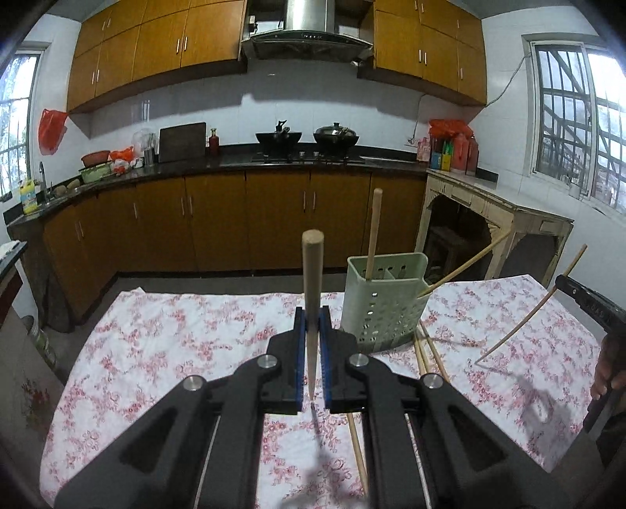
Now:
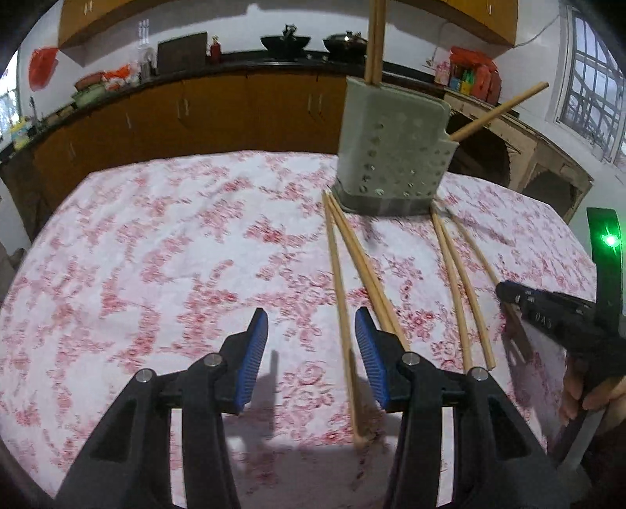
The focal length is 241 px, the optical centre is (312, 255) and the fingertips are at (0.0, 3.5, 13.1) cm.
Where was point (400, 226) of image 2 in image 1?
[389, 358]
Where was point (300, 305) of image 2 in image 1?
[326, 426]
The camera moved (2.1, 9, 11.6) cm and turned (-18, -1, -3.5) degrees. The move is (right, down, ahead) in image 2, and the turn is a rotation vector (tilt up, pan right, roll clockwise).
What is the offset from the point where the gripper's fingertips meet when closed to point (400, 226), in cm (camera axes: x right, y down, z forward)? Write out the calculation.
Match in image 1: (389, 358)
Lens distortion: too large to triangulate
Estimated depth ≈ 26.2 cm
Right of the camera ≈ 10.1 cm
Down from the camera ≈ -3.3 cm
From the fingertips = (right, down, depth) − fingertips = (10.1, -3.3, 26.2) − (0.0, 3.5, 13.1) = (10.1, -6.8, 13.1) cm
Between the fingers? no
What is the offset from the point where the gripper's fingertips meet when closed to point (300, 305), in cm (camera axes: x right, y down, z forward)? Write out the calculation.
Match in image 1: (326, 426)
Lens distortion: too large to triangulate
Estimated depth ≈ 18.1 cm
Right of the camera = (x − centre x) × depth ÷ focal length = (300 − 312) × 18.1 ÷ 241 = -0.9 cm
Down from the camera = (y − centre y) × depth ÷ focal length = (305 − 255) × 18.1 ÷ 241 = 3.8 cm
From the fingertips = (right, down, depth) − fingertips = (-0.9, 3.8, 18.1) − (0.0, 3.5, 13.1) = (-0.9, 0.3, 5.0) cm
Between the fingers? no
